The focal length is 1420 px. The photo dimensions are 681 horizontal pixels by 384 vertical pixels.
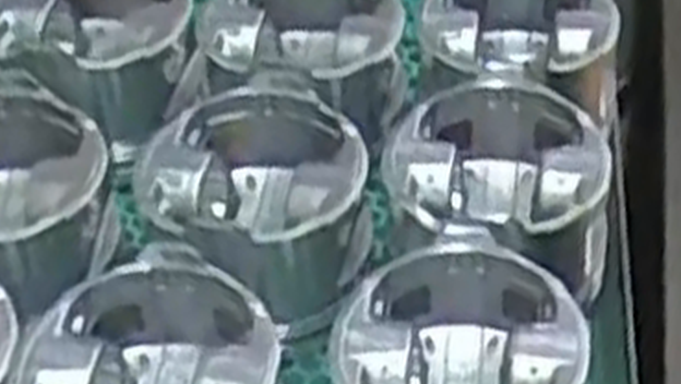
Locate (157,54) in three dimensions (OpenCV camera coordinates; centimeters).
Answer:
(-9.5, -7.2, 76.2)

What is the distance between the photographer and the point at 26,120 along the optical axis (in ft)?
2.33

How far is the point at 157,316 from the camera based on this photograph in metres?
0.63

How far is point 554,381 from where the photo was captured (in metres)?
0.57

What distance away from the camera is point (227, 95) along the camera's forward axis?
0.70m

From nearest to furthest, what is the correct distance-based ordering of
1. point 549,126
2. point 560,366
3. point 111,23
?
1. point 560,366
2. point 549,126
3. point 111,23

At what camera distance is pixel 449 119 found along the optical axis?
72.2cm

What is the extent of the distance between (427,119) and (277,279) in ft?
0.38

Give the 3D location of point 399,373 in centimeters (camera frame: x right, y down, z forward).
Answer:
(2.4, 7.3, 57.7)

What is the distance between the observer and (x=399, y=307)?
0.62m

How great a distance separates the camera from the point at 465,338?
0.64m

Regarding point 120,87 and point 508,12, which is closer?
point 120,87

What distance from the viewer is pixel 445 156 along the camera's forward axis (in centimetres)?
68.2

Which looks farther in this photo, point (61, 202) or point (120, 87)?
point (120, 87)

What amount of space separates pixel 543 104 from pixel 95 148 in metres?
0.22

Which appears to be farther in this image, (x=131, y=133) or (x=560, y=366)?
(x=131, y=133)

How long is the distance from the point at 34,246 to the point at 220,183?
95mm

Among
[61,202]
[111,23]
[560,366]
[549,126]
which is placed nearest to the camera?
[560,366]

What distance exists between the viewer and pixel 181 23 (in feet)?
2.56

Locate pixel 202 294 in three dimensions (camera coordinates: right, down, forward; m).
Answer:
(-0.058, 0.044, 0.618)

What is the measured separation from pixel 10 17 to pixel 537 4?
29.0cm

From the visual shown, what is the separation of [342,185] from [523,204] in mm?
144

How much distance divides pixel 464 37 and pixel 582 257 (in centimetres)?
15.0
